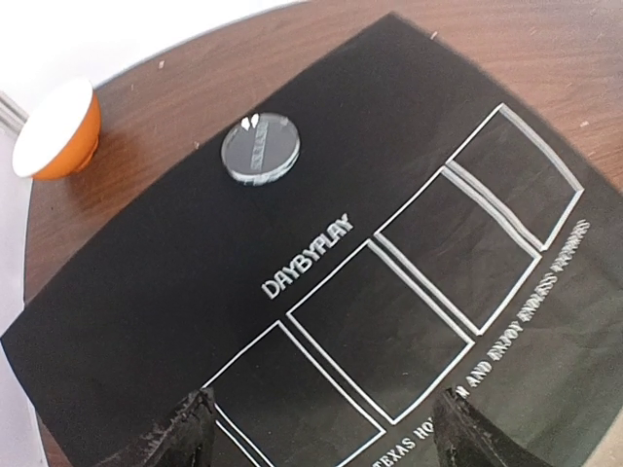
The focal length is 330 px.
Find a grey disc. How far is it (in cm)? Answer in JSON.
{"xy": [260, 148], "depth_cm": 23.6}
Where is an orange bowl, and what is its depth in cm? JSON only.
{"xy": [56, 141], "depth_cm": 22.4}
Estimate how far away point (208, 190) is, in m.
0.236
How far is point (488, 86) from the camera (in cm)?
23.1
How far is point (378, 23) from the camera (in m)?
0.265
